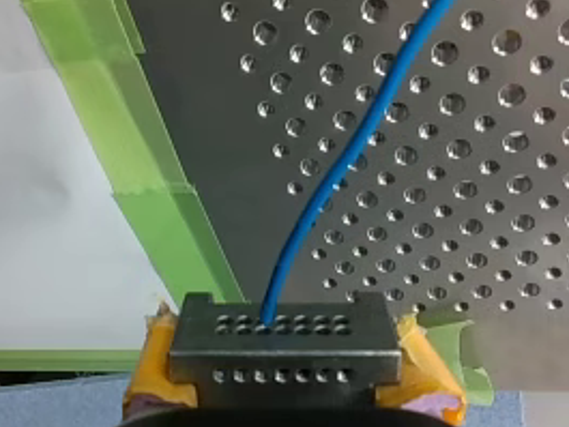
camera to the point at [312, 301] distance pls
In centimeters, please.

33.6

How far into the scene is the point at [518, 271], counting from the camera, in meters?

0.290

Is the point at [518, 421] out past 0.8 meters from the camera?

no

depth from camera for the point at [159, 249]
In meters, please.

0.337

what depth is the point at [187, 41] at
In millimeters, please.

250

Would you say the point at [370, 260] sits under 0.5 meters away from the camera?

yes

